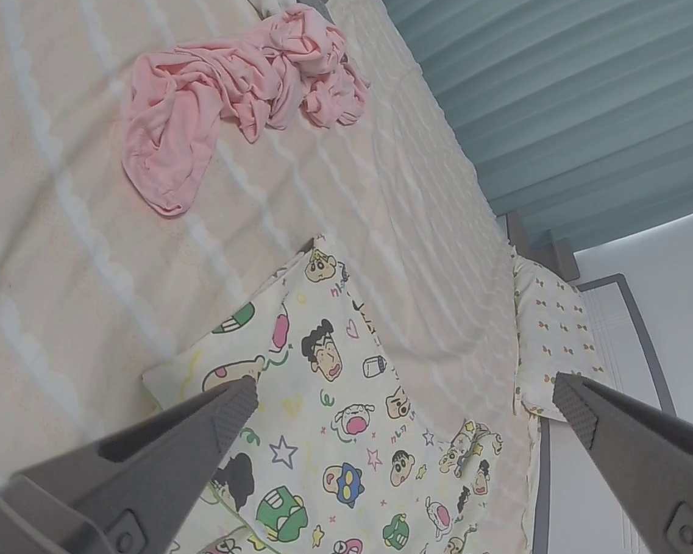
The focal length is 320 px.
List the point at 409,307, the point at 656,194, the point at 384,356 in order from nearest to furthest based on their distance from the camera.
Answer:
the point at 384,356 → the point at 409,307 → the point at 656,194

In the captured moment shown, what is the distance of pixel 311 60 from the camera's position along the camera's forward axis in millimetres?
333

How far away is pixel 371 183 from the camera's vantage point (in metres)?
0.486

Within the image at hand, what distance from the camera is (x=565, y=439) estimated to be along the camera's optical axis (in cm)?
84.7

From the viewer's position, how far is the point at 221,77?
0.263 meters

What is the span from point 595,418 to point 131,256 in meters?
0.274

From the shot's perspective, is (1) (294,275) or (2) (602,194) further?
(2) (602,194)

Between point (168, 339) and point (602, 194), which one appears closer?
point (168, 339)

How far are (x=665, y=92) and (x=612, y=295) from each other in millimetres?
953

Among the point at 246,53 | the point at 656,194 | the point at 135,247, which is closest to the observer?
the point at 135,247

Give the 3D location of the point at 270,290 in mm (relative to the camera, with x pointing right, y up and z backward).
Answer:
(-69, -13, -293)

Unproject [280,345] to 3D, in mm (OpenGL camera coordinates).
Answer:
(-60, -62, -288)

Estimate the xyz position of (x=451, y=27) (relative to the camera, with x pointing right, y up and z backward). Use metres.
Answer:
(0.403, 1.026, -0.998)

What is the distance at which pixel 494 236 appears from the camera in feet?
3.517

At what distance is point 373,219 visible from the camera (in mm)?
466

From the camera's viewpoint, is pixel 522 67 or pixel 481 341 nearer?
pixel 481 341

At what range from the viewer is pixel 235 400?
0.094 m

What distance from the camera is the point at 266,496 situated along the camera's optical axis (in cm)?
23.9

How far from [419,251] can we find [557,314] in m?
0.798

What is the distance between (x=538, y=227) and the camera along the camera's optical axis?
1.517 meters

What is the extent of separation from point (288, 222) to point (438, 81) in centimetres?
123.3

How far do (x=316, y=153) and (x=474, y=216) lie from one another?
693 mm

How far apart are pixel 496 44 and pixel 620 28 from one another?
547mm
